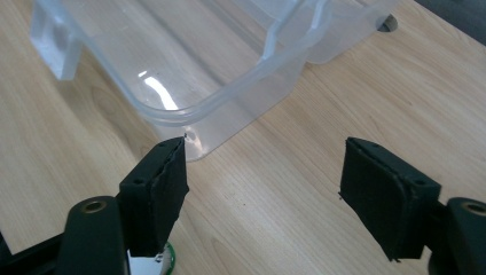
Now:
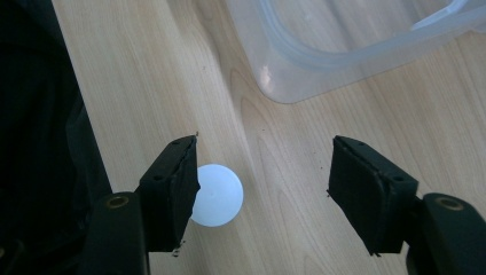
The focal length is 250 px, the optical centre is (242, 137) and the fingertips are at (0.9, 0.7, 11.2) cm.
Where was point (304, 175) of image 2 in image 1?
[231, 217]
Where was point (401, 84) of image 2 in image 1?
[285, 114]
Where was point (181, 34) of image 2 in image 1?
[89, 132]
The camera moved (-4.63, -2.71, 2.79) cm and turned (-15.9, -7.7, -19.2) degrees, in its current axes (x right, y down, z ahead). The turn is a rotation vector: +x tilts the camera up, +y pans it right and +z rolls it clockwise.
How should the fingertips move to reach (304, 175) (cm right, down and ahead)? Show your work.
In image 1: (231, 217)
Lens distortion: small
Without the rotation = (231, 217) rotated by (15.9, 7.7, 19.2) degrees = (251, 144)
Disparity in x = 251 - 304 = -53 px
Pixels from centre = 251 - 242 = 9 px
Depth = (focal length * move right - pixels from centre * move ahead) / disparity = (250 * (-4.63) - 9 * 2.79) / (-53) = (-1157.5 - 25.11) / (-53) = -1182.61 / (-53) = 22.3 cm
Right of the camera = (x - centre x) * depth / focal length = (304 - 242) * 22.3 / 250 = 5.5 cm
Down from the camera = (y - centre y) * depth / focal length = (175 - 137) * 22.3 / 250 = 3.4 cm
From the fingertips = (right, down, depth) - fingertips = (5.5, 3.4, 22.3) - (0.9, 0.7, 11.2) = (4.6, 2.7, 11.1) cm
Between the fingers? no
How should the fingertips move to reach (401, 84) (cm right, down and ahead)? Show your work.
In image 1: (285, 114)
Lens distortion: small
Without the rotation = (285, 114) rotated by (15.9, 7.7, 19.2) degrees = (342, 63)
Disparity in x = 342 - 401 = -59 px
Pixels from centre = 342 - 242 = 100 px
Depth = (focal length * move right - pixels from centre * move ahead) / disparity = (250 * (-4.63) - 100 * 2.79) / (-59) = (-1157.5 - 279) / (-59) = -1436.5 / (-59) = 24.3 cm
Right of the camera: about 15.6 cm
Down from the camera: about -5.2 cm
From the fingertips = (right, down, depth) - fingertips = (15.6, -5.2, 24.3) - (0.9, 0.7, 11.2) = (14.7, -5.9, 13.1) cm
Between the fingers? no
